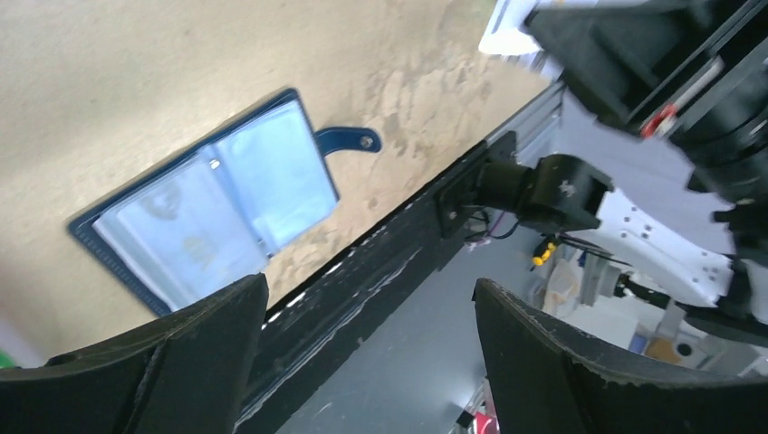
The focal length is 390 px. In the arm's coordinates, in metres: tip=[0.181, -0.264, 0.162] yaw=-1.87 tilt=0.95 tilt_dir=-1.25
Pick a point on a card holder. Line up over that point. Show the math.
Card holder: at (187, 232)
Spot straight below the gripper: (198, 205)
Gap right in the picture: about -0.008 m
Gap up in the picture: about -0.015 m
Picture right, in the arm's axes = (cos(yaw), sin(yaw)) = (cos(-1.87), sin(-1.87)) = (-0.295, -0.956)
Picture up, in the arm's axes = (-sin(yaw), cos(yaw)) = (0.956, -0.295)
Move = gap right * picture right + gap up * picture up = -0.008 * (-0.295, -0.956) + (-0.015) * (0.956, -0.295) = (-0.012, 0.012) m
Goal = tip + move = (0.181, -0.264) + (-0.012, 0.012) = (0.169, -0.252) m
Length of the move = sqrt((-0.012)^2 + 0.012^2) = 0.017 m
Lined up before moving (within 0.02 m)? 0.017 < 0.02, so yes
